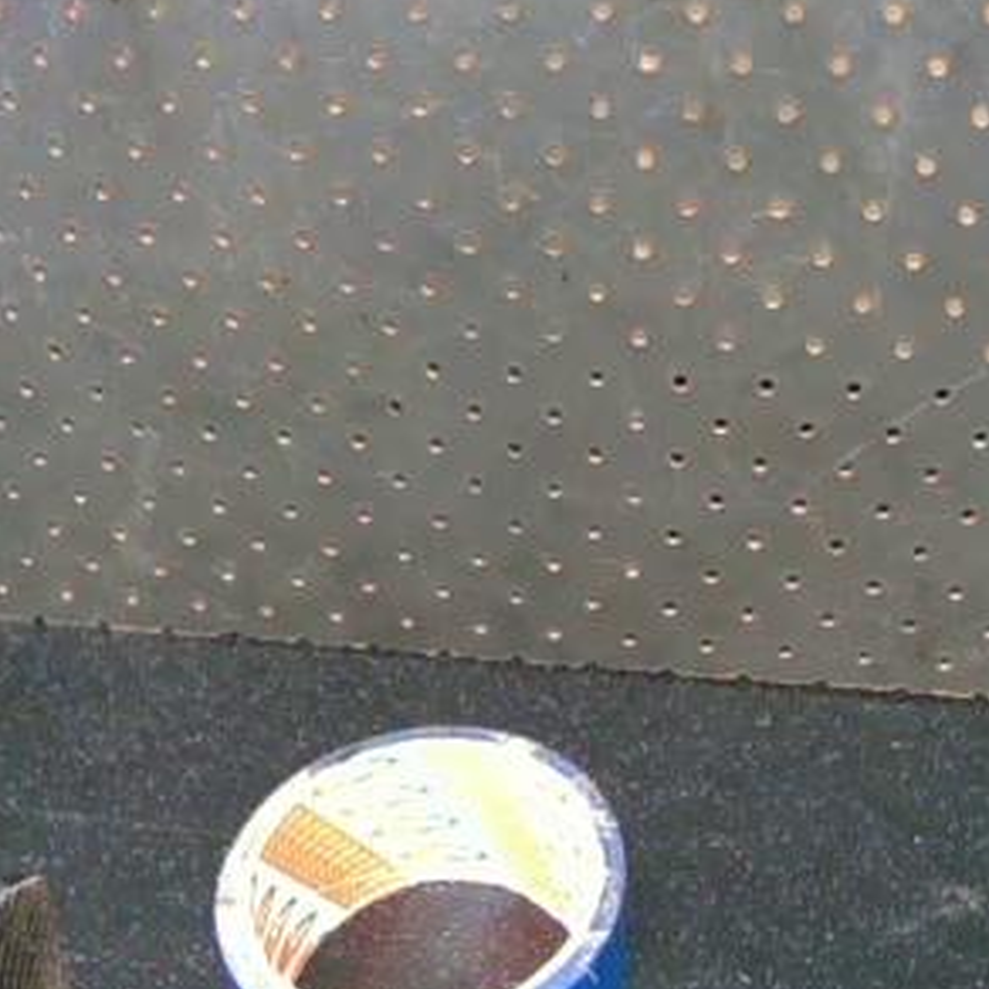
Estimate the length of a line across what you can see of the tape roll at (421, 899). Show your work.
Actual size: about 8.3 cm
Edge pixels: (218, 938), (621, 938)
Size in the image = 621 - 218 = 403 px
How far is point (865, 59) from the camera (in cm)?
28.8
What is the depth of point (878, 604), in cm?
35.6
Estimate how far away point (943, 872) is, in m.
0.303
